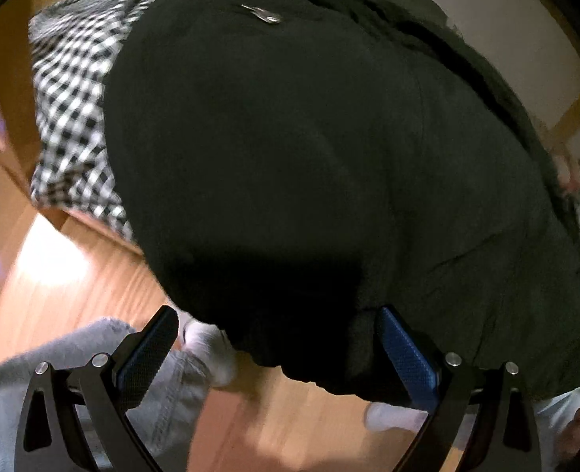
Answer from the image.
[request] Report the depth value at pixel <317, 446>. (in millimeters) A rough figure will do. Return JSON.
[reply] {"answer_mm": 431}
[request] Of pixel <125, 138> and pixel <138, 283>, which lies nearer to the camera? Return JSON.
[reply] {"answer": "pixel <125, 138>"}
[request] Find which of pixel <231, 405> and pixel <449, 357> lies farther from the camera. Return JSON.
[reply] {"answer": "pixel <231, 405>"}
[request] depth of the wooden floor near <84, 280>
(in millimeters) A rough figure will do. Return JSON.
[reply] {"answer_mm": 439}
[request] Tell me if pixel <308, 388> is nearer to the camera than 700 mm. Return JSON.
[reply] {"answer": true}
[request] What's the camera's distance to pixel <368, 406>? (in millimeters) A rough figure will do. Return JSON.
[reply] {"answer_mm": 510}
